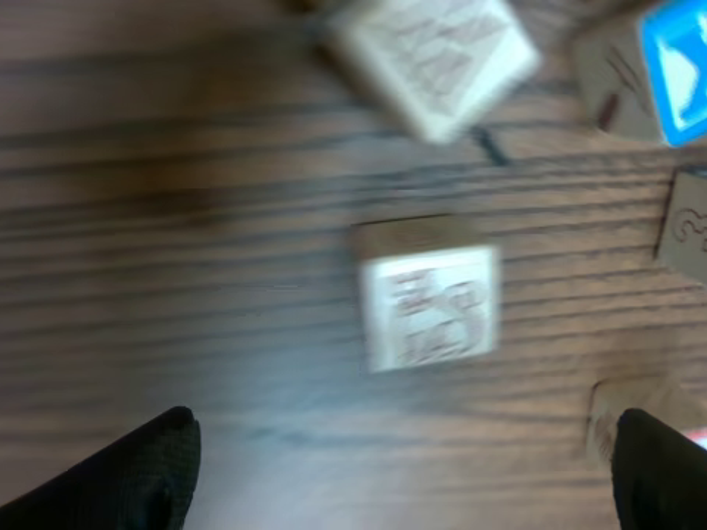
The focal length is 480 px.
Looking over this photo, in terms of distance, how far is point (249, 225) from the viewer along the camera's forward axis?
132 millimetres

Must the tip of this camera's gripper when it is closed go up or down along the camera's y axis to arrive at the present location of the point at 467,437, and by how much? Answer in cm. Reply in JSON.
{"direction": "down", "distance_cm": 2.8}

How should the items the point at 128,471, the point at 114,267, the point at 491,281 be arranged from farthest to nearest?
the point at 114,267 → the point at 491,281 → the point at 128,471

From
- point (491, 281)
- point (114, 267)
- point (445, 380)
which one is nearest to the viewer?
point (491, 281)

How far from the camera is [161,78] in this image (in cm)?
11.8

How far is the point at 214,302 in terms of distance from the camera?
13.9cm

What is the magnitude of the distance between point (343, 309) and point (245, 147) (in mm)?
53

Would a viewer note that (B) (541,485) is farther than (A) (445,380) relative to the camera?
Yes

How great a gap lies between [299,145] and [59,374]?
94 millimetres

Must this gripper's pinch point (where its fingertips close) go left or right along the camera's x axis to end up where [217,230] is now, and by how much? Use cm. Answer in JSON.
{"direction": "left", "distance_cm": 4.4}

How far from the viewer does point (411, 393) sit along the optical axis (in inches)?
6.19

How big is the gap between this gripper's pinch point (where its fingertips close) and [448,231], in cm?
5.3

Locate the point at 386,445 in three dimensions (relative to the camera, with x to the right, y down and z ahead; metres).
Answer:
(0.012, 0.062, 0.163)

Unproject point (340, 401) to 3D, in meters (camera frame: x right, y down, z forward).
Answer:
(-0.004, 0.044, 0.155)

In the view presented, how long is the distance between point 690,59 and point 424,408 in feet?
0.403

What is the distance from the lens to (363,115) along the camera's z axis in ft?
0.410

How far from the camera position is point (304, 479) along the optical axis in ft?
0.540

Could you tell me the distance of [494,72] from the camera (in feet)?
0.310

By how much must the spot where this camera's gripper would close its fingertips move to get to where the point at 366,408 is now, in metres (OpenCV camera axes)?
(-0.004, 0.013, 0.063)

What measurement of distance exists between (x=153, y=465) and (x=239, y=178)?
2.83 inches

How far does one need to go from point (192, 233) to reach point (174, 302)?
2.1 centimetres

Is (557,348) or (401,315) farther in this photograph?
(557,348)

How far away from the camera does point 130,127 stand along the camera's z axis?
0.396 feet

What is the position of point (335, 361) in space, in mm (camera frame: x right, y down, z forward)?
(-5, 30, 150)

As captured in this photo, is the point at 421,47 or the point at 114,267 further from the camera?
the point at 114,267

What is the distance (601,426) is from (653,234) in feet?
0.236

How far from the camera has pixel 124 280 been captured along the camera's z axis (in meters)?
0.134
